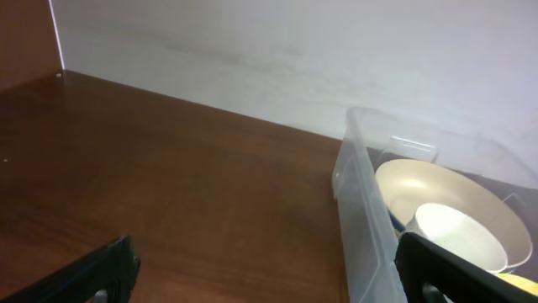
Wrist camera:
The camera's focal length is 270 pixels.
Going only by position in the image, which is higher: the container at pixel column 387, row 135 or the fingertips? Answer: In the image, the container at pixel column 387, row 135 appears higher than the fingertips.
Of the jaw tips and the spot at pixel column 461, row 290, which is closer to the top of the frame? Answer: The jaw tips are closer to the top edge than the spot at pixel column 461, row 290.
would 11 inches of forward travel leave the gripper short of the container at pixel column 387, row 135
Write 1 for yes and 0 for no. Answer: 1
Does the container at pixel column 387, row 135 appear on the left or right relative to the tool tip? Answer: Right for the container at pixel column 387, row 135.
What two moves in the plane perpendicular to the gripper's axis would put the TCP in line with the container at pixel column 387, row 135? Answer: Shift 8.1 inches right and 4.4 inches down.
